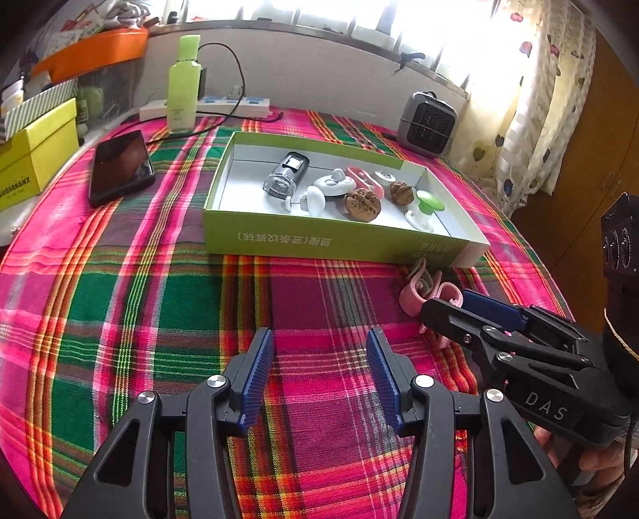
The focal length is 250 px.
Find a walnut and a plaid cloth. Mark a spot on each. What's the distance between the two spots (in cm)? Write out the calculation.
Walnut: at (362, 204), depth ≈ 19.6 cm
Plaid cloth: at (116, 305), depth ≈ 11.0 cm
Offset across the image ≈ 17.6 cm
Depth offset = 19.6 − 11.0 = 8.6 cm
Straight-line distance = √(offset across the image² + depth offset²) = √(17.6² + 8.6²) = 19.6 cm
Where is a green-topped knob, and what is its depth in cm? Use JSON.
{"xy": [429, 202], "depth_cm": 21.6}
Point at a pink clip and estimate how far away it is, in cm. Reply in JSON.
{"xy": [362, 179], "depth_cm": 24.6}
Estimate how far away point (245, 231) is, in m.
0.141
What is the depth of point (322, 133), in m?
0.369
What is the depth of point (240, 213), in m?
0.131
